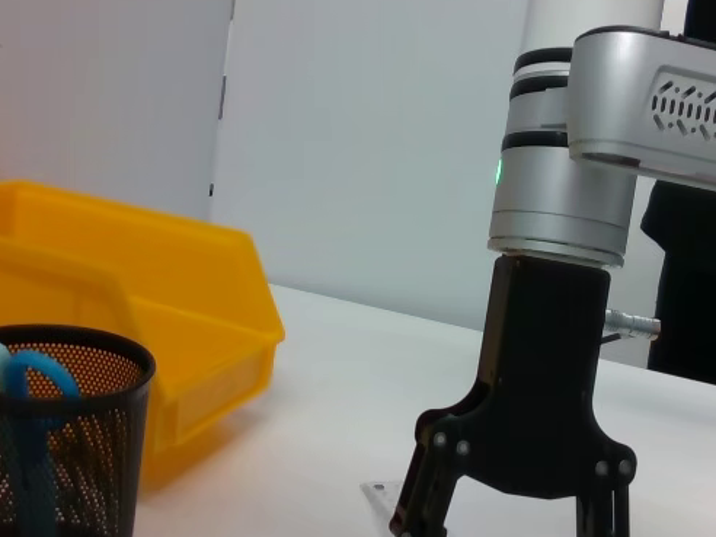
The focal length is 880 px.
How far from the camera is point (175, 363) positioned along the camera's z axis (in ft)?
1.893

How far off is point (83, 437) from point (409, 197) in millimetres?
568

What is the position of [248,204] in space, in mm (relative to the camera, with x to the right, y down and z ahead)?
(-112, -65, 900)

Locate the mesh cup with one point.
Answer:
(28, 467)

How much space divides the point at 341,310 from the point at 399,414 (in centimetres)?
23.5

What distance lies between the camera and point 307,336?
0.753 m

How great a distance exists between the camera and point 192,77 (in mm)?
827

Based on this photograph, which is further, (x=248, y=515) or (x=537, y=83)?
(x=248, y=515)

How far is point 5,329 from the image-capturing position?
1.248 ft

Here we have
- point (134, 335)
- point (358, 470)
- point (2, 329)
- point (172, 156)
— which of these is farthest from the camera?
point (172, 156)

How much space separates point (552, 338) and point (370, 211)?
0.571 meters

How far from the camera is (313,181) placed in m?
0.880

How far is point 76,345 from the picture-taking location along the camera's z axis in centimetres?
39.4

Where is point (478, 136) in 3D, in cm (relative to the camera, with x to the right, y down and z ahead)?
(11.3, -12.5, 83.5)

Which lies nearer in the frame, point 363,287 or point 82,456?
point 82,456

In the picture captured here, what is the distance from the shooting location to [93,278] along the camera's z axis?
17.47 inches

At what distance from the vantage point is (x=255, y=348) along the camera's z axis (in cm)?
53.3

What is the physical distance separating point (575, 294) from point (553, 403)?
0.039 metres
